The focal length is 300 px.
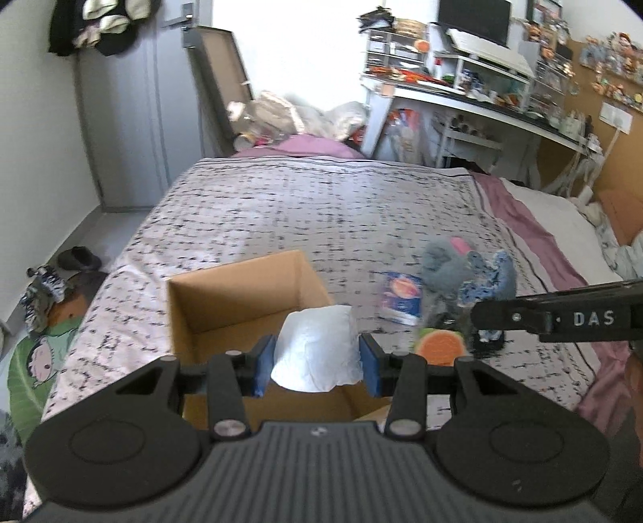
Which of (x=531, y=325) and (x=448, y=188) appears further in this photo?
(x=448, y=188)

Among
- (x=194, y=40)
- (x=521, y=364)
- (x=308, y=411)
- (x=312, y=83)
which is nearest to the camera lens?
(x=308, y=411)

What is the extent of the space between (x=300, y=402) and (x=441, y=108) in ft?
4.028

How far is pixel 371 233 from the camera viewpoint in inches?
20.13

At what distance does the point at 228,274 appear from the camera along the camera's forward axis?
309 mm

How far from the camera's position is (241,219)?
541 mm

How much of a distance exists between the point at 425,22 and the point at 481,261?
3.965ft

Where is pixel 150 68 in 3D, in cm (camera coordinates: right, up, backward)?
(-73.8, 88.4, -95.0)

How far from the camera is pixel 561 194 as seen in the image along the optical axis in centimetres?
86.8

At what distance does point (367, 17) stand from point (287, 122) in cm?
54.6

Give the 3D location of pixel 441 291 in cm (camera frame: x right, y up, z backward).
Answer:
(16.9, -3.0, -38.6)

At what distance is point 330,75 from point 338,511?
1.282 m

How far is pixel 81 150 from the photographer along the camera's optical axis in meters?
1.117

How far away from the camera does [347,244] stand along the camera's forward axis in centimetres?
48.4

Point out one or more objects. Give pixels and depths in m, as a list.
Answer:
- white soft pillow [316, 352]: 0.134 m
- open cardboard box [209, 298]: 0.317 m
- burger toy [440, 346]: 0.299 m
- speckled white cover [322, 217]: 0.559 m
- cluttered desk [482, 101]: 0.773 m
- pink blanket [535, 225]: 0.552 m

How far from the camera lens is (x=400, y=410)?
0.219 ft

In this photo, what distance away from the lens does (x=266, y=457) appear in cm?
5.0

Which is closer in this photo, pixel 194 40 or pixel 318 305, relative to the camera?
pixel 318 305
